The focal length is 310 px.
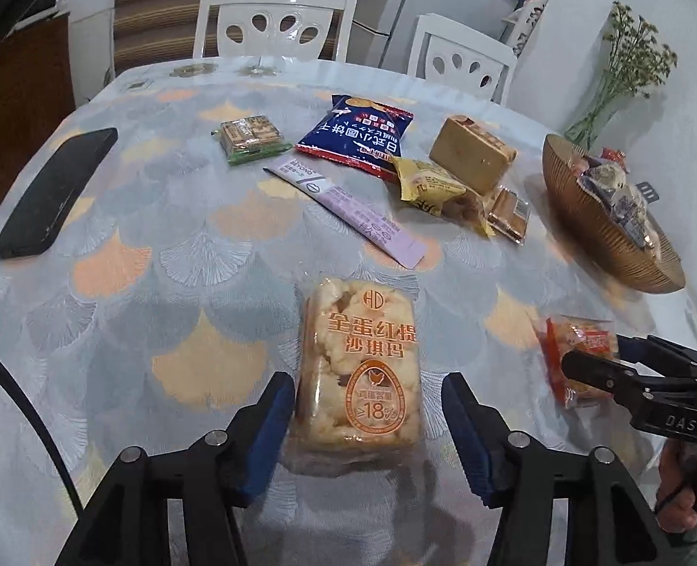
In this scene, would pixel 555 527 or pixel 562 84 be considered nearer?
pixel 555 527

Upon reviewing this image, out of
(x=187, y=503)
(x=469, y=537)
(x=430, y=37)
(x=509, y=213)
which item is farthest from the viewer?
(x=430, y=37)

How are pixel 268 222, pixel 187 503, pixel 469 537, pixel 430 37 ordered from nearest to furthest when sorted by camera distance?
pixel 187 503 < pixel 469 537 < pixel 268 222 < pixel 430 37

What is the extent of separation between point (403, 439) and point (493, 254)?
16.3 cm

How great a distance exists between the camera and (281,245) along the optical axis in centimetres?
16.9

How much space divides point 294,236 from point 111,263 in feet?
0.359

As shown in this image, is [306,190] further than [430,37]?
No

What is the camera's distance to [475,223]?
218mm

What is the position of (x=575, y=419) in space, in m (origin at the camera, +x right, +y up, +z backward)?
(0.140, -0.084, -0.141)

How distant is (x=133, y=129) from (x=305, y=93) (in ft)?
0.638

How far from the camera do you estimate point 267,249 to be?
0.542 feet

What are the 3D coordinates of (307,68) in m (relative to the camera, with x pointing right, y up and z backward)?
(-0.072, 0.350, -0.413)

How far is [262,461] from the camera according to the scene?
0.072 meters

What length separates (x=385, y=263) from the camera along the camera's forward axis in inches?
7.02

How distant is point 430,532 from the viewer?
0.096m

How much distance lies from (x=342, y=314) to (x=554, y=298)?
0.181m

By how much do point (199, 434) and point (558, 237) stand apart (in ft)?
1.095

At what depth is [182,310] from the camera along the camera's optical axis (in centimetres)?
13.2

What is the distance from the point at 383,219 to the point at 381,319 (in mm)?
92

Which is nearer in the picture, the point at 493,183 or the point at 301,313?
the point at 301,313

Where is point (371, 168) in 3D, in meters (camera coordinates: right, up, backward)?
(0.017, 0.088, -0.226)

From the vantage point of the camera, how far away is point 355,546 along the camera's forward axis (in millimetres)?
88

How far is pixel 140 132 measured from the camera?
0.213 m
